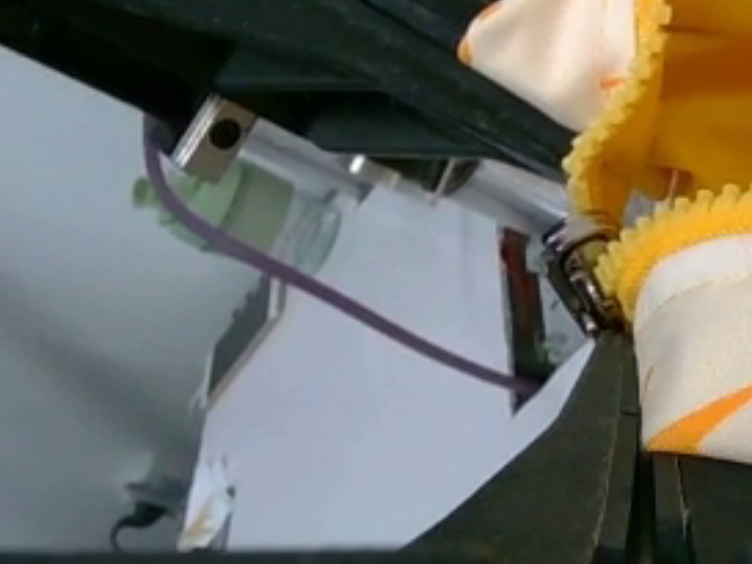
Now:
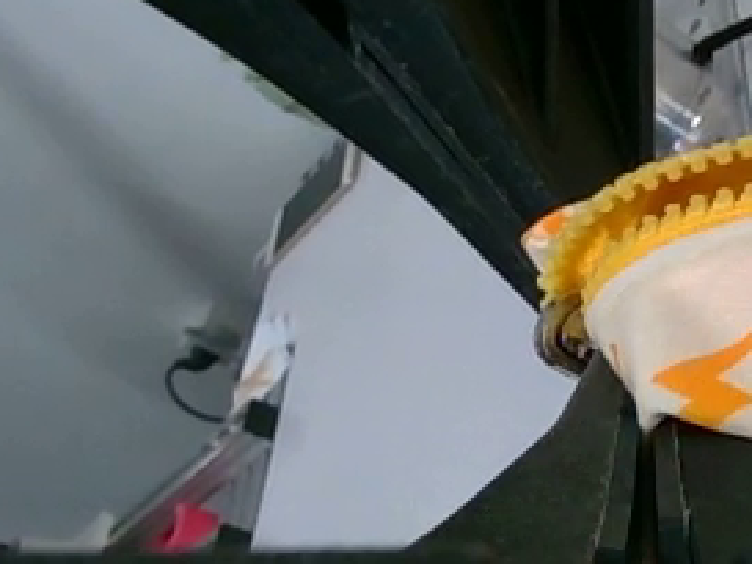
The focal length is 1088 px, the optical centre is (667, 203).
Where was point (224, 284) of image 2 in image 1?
[163, 433]
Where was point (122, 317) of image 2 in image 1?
[61, 481]
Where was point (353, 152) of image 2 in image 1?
[280, 284]
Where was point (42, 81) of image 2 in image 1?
out of view
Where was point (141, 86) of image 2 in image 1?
[58, 243]
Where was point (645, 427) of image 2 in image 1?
on the gripper
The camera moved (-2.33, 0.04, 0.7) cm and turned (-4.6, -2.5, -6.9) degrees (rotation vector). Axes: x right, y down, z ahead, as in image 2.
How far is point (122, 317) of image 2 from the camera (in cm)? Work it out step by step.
Match in image 1: (61, 481)
Lens distortion: too large to triangulate
Depth by eye ≈ 124.7 cm
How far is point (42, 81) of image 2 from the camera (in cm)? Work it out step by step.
Match in image 1: out of view, so can't triangulate
Depth by eye ≈ 100.2 cm
